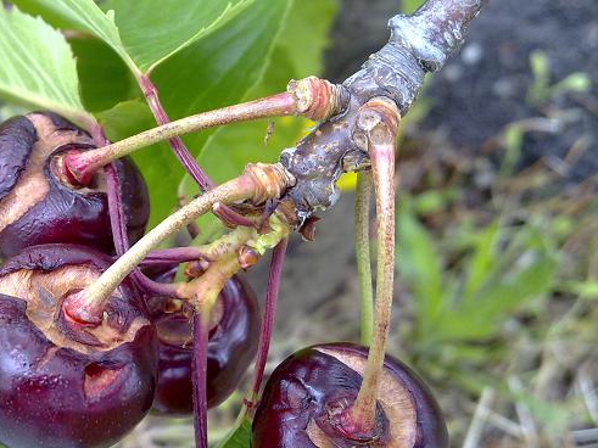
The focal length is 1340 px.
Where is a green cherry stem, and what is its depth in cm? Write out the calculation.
Pixel: (384, 268)
Edge pixels: (369, 434), (386, 100)
Apparent size = sqrt((386 - 369)^2 + (434 - 100)^2) = 334 px
Actual size ≈ 3.7 cm
Distance from the camera = focal length * actual size / apparent size = 1340 * 3.7 / 334 = 14.8 cm
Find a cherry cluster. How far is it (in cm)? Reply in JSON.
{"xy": [152, 353], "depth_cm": 15.8}
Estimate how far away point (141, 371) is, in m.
0.15
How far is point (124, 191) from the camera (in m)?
0.17
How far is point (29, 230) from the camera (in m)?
0.17
